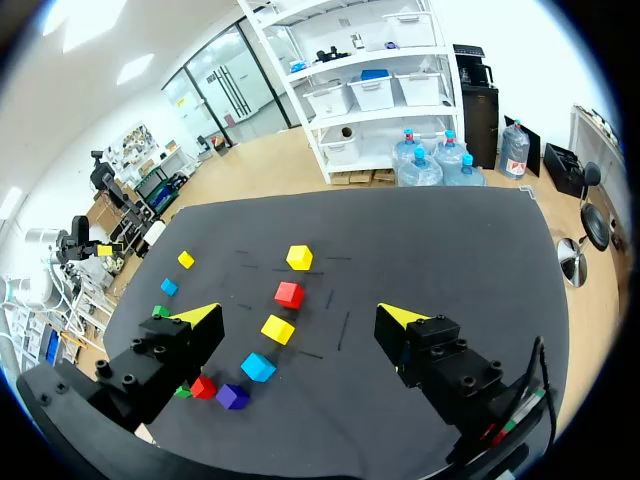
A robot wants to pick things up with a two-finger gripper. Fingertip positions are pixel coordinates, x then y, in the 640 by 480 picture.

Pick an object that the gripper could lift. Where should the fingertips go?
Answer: [[272, 306], [311, 287]]

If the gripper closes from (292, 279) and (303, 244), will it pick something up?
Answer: Yes

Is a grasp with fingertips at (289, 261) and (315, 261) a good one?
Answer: Yes

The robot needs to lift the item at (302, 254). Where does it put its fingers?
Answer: [[284, 277], [316, 243]]

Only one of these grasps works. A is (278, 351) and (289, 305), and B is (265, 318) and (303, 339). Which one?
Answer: B

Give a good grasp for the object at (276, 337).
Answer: [[263, 345], [300, 316]]

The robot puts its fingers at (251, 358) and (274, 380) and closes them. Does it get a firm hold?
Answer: Yes

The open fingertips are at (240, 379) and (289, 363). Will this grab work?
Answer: Yes

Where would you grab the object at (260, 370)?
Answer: [[244, 379], [280, 354]]

